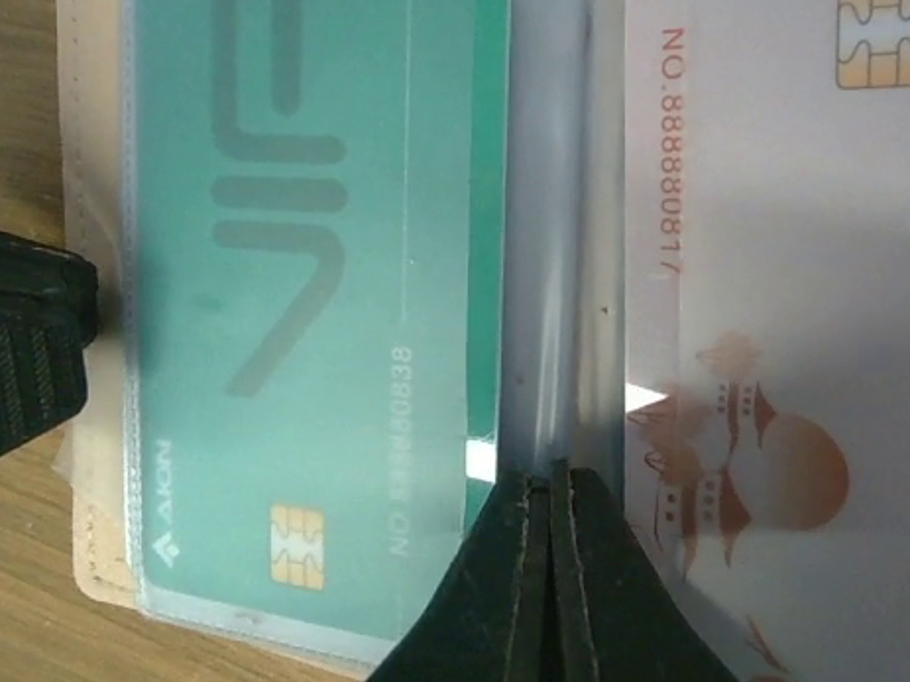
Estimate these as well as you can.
To bring the teal credit card seen at (315, 109) to the white VIP card seen at (901, 118), is the motion to the right or to the left in the image?
Answer:
right
To move away from the white VIP card seen at (901, 118), should the gripper go up or down in the image?
Answer:
down
Which vertical direction in the image should the gripper move in to line up with the teal credit card seen at (315, 109)?
Answer:
up
